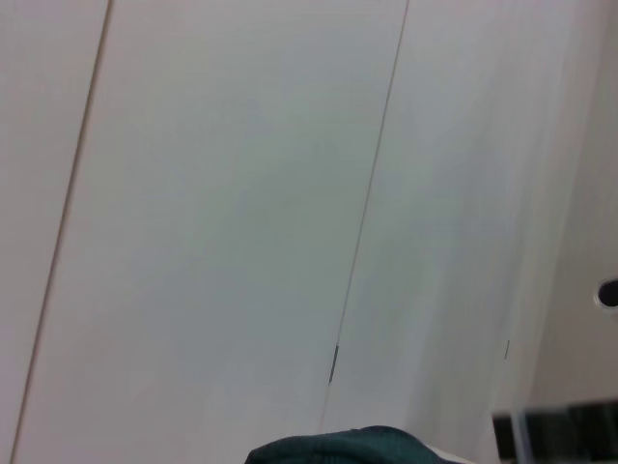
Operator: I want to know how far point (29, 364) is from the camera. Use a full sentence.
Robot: Point (29, 364) sits 36.6 centimeters from the camera.
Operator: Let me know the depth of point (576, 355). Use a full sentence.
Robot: The scene depth at point (576, 355) is 154.9 centimeters.
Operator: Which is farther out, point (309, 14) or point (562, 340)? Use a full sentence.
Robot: Of point (309, 14) and point (562, 340), the one farther from the camera is point (562, 340).
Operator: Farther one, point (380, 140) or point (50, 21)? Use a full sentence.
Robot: Between point (380, 140) and point (50, 21), the one lying at greater depth is point (380, 140).
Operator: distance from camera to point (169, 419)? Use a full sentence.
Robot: From where the picture was taken, point (169, 419) is about 47.2 centimeters away.
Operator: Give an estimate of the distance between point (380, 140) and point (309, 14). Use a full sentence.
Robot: The straight-line distance between point (380, 140) and point (309, 14) is 19.0 centimeters.
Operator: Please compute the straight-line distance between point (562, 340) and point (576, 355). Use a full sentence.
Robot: Measured in 3D, the distance from point (562, 340) to point (576, 355) is 4.9 centimeters.
